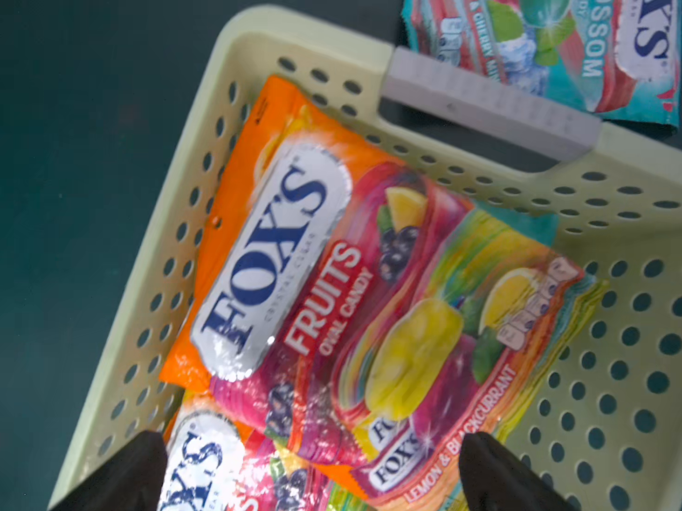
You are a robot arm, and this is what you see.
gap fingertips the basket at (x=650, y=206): 17.1 centimetres
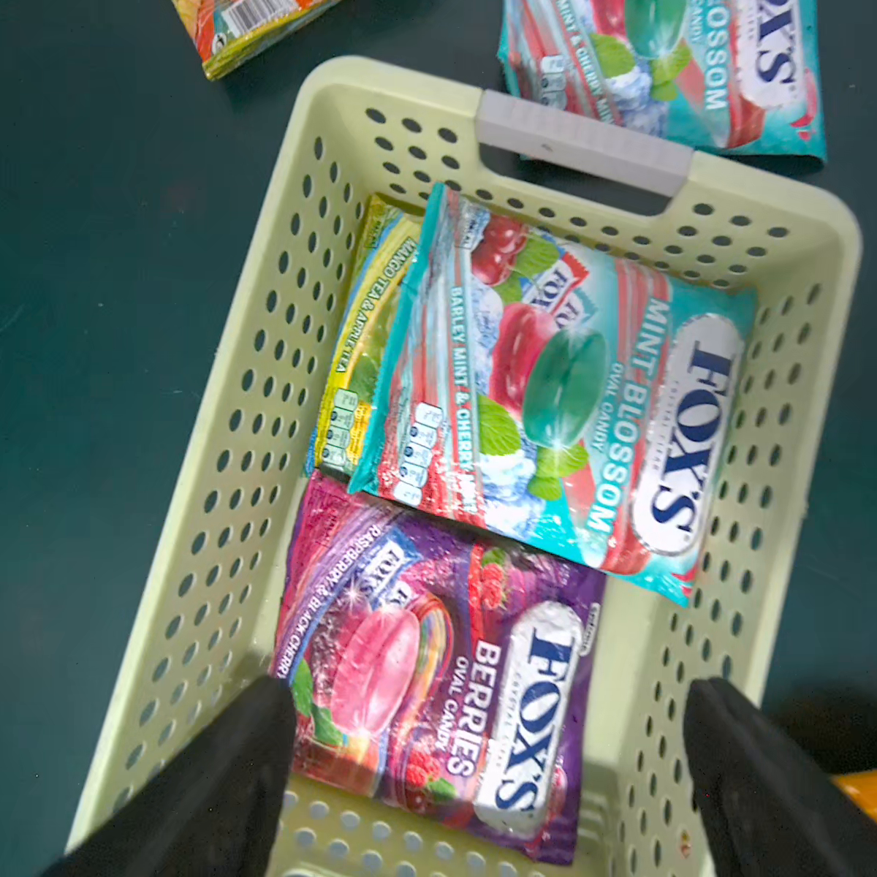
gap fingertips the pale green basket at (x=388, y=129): 19.8 centimetres
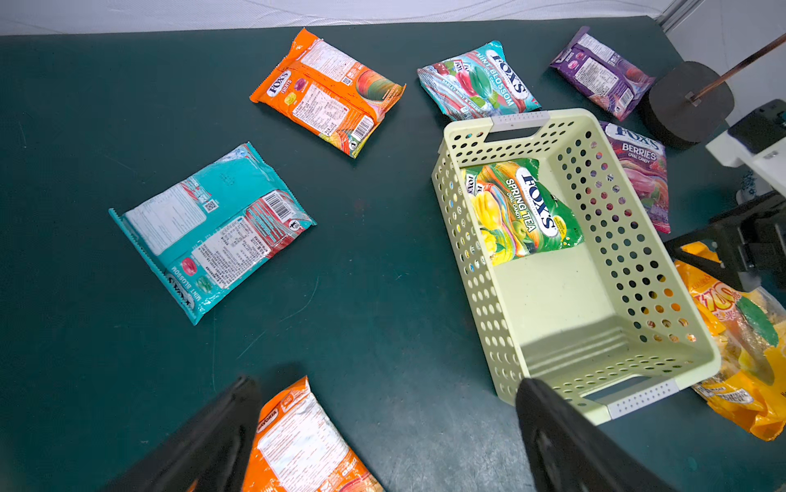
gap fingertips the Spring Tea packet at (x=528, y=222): 31.2 centimetres
